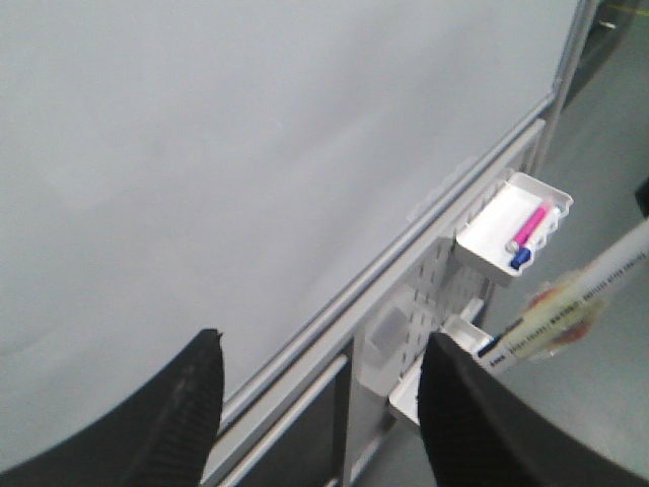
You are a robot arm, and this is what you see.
The gripper is lined up with the whiteboard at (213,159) once it moves 46 mm to the left and 22 mm up.
The forward offset of the whiteboard from the gripper's fingertips along the gripper's pointing direction is 115 mm.
